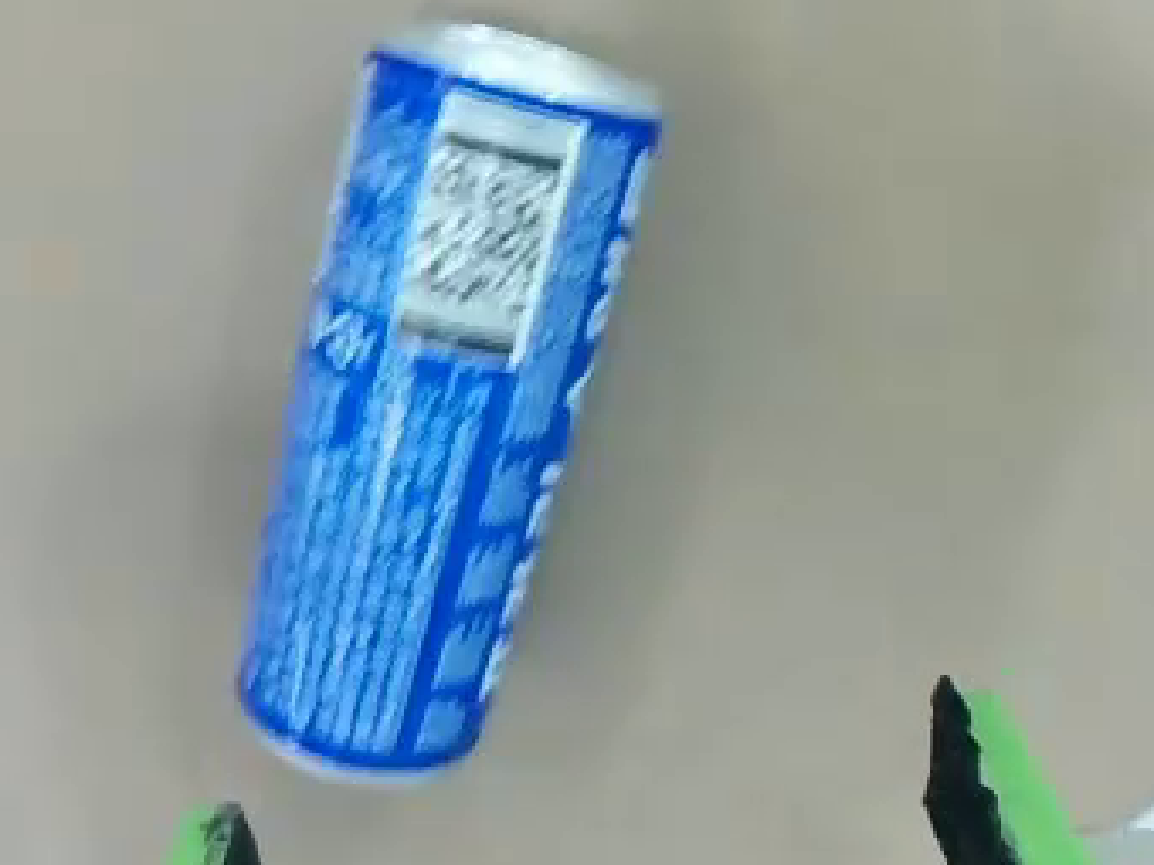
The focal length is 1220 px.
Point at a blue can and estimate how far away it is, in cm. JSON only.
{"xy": [500, 150], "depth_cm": 19.2}
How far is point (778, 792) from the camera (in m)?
0.29
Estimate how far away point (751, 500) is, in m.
0.26
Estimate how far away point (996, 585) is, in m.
0.27
